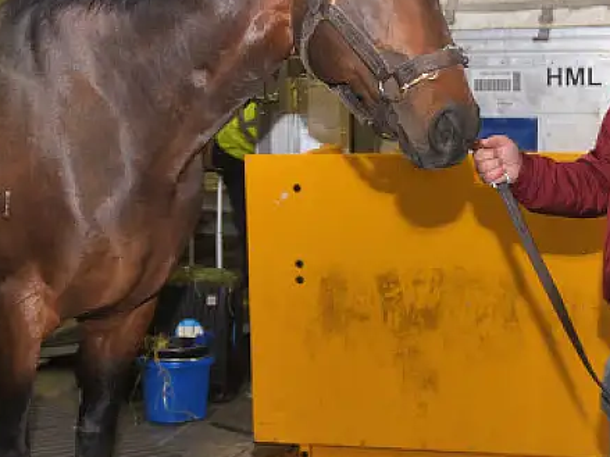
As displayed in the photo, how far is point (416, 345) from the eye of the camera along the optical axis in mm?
5198

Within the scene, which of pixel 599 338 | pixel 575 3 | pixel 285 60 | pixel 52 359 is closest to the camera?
pixel 285 60

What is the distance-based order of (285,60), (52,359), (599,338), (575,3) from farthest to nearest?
1. (52,359)
2. (575,3)
3. (599,338)
4. (285,60)

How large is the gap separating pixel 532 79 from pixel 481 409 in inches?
71.7

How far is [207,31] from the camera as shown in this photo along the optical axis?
3254mm

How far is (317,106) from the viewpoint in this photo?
632 cm

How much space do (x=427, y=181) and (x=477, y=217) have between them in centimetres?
23

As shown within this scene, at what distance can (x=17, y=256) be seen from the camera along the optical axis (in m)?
3.33

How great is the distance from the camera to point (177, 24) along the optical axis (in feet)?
10.7

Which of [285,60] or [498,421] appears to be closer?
[285,60]

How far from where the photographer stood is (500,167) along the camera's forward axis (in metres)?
3.10

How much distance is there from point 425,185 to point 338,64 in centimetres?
216

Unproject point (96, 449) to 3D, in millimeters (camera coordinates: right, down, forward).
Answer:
(-565, 598, 3713)

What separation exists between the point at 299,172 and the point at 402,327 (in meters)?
0.71

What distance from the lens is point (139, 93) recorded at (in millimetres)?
3304

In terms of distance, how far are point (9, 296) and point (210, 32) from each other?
0.81m

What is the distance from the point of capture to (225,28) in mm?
3241

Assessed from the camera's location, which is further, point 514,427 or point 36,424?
point 36,424

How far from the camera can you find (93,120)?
3.30 meters

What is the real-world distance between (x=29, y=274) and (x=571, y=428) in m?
2.46

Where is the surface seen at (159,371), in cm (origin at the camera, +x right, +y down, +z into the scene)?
(-66, 65, 621)

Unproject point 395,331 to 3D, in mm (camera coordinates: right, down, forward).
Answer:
(342, 390, 5222)

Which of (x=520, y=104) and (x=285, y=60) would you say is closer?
(x=285, y=60)
